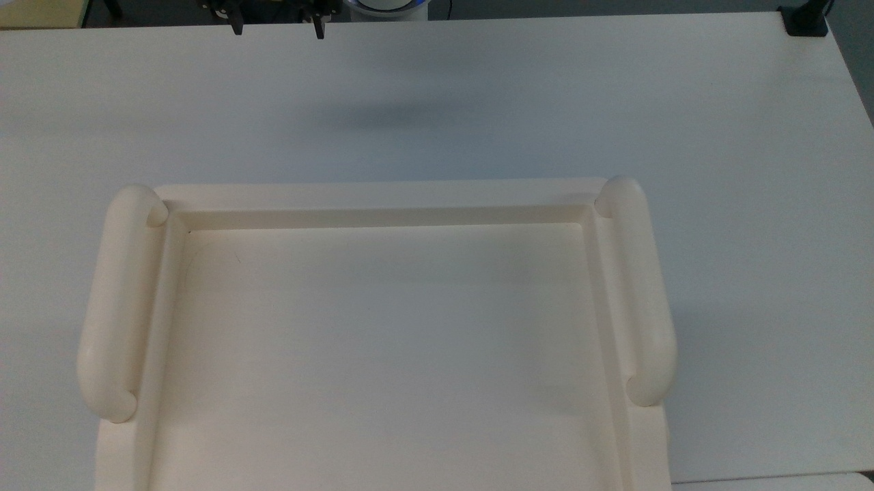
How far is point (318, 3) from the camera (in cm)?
65.6
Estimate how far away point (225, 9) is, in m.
0.65
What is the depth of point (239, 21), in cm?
68.9
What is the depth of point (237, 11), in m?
0.68
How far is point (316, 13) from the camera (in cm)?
65.5
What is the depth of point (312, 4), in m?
0.65
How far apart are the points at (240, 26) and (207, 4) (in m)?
0.05
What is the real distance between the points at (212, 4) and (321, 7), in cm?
11.7
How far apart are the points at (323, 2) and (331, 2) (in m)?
0.02
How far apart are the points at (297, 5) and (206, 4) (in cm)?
10.0
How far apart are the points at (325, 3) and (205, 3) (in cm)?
12.8
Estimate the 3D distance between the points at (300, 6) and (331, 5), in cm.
3.3
